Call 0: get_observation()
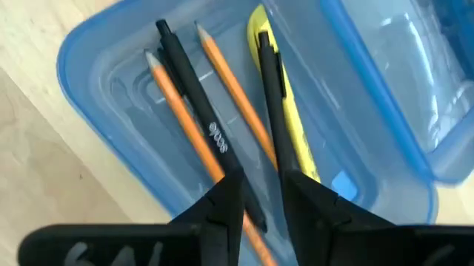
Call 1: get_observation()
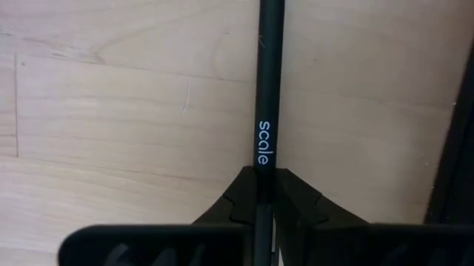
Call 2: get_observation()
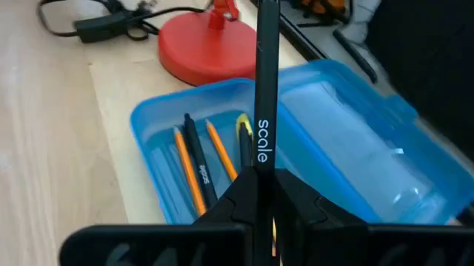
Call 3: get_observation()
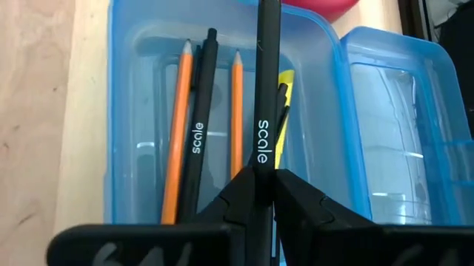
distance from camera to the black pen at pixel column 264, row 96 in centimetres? 10.1 centimeters
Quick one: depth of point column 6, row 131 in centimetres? 11.4 centimeters
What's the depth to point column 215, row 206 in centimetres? 6.8 centimeters
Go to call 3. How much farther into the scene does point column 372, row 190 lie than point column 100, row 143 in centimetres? 7.2 centimeters
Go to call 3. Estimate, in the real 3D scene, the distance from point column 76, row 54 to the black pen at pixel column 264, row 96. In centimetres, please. 10.9 centimeters
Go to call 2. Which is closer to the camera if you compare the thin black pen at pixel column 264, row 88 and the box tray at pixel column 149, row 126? the thin black pen
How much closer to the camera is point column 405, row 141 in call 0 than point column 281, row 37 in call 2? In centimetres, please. 21.2 centimeters
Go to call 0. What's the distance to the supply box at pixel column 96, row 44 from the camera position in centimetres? 12.9 centimeters
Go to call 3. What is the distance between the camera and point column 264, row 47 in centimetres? 10.3 centimeters
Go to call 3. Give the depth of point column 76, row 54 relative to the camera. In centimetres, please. 13.1 centimeters
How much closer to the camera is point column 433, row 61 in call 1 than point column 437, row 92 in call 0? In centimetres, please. 11.7 centimeters
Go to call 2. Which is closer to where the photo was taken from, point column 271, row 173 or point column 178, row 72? point column 271, row 173
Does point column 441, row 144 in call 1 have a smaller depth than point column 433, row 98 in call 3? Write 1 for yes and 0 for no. 1
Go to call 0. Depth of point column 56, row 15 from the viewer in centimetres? 12.3 centimeters
